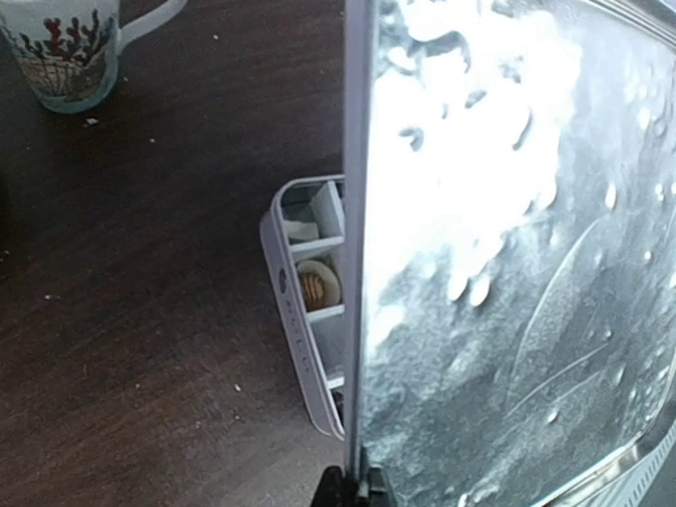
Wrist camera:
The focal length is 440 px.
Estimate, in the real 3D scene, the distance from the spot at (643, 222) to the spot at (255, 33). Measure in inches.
15
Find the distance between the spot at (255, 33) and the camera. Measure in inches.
15
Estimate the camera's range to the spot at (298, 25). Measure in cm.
40
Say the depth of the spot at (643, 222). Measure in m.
0.13
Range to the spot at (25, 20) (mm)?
186
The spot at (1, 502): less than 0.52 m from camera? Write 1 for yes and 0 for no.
1
